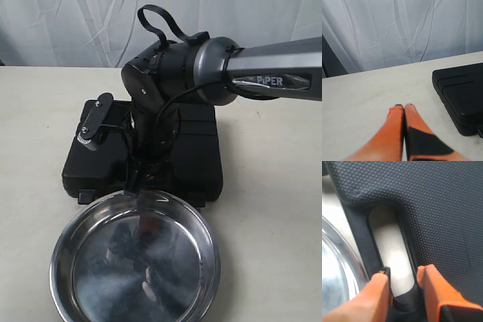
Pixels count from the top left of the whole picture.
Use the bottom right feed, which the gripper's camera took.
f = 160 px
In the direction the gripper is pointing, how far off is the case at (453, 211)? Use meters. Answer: 0.023 m.
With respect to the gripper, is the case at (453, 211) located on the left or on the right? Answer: Right.
